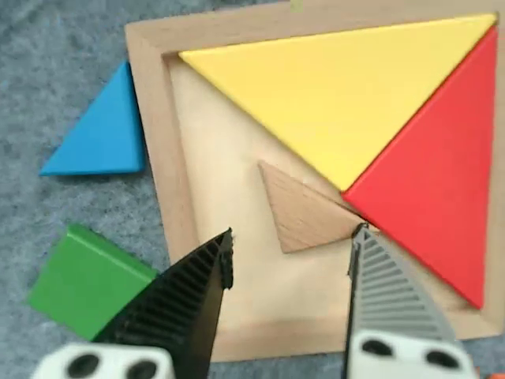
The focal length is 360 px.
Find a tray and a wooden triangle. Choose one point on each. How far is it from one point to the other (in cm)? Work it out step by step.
Tray: pixel (236, 31), depth ≈ 10.7 cm
Wooden triangle: pixel (303, 212), depth ≈ 12.2 cm
Difference across the image ≈ 6.0 cm
Depth difference = 12.2 - 10.7 = 1.5 cm
Distance = √(difference across the image² + depth difference²) = √(6.0² + 1.5²) = 6.2 cm
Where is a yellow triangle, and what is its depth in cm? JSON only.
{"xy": [340, 86], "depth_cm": 11.0}
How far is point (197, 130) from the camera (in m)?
0.120
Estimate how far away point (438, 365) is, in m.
0.069
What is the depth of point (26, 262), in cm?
13.6
